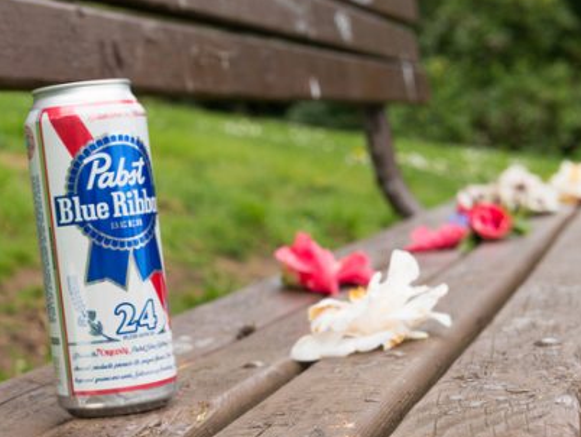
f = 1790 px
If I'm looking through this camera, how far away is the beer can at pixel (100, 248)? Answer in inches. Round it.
40 in
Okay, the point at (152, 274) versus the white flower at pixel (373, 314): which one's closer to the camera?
The point at (152, 274)
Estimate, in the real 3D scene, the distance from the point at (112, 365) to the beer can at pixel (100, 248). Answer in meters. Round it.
0.07 m
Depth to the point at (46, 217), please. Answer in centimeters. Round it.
104 cm
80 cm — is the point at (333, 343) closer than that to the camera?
No
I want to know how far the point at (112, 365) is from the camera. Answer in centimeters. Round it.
104 cm
